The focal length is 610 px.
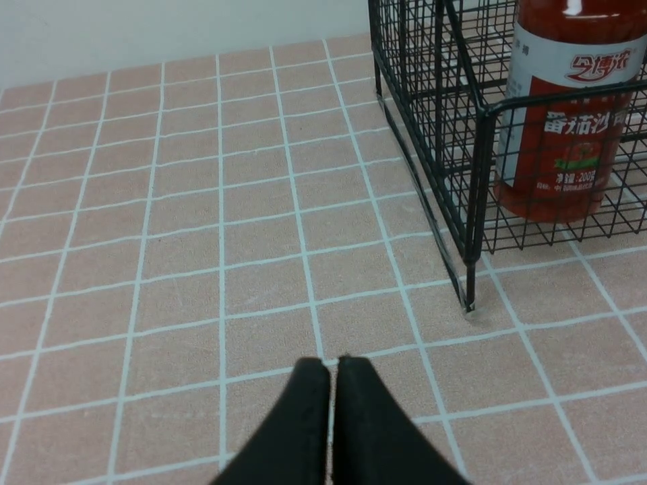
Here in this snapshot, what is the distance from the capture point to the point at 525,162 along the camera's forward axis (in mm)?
317

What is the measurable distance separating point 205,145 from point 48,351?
0.197 m

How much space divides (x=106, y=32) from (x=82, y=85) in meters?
0.051

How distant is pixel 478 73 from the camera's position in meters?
0.473

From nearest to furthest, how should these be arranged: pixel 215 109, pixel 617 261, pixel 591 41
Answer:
pixel 591 41, pixel 617 261, pixel 215 109

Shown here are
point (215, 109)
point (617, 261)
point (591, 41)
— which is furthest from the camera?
point (215, 109)

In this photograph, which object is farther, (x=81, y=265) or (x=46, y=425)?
(x=81, y=265)

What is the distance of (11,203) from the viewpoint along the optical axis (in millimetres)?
418

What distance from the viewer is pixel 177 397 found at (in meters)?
0.287

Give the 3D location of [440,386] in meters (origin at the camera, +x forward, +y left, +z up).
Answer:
(0.279, -0.054, -0.066)

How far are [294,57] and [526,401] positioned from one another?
38.2 cm

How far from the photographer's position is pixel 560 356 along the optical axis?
0.286 m

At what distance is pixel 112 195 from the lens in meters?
0.416

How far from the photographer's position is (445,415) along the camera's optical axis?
0.268 meters

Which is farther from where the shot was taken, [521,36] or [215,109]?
[215,109]

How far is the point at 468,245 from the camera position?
273 mm

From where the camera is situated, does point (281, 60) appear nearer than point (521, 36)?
No

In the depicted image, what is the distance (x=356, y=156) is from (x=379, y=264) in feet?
0.361

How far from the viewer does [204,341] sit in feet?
1.022

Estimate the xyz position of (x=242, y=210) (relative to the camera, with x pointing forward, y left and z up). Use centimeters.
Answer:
(39.0, 5.2, 2.1)

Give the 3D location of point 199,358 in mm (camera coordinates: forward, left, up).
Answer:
(304, 62, -58)

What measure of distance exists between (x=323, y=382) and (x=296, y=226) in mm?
276

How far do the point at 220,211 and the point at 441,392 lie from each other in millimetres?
188
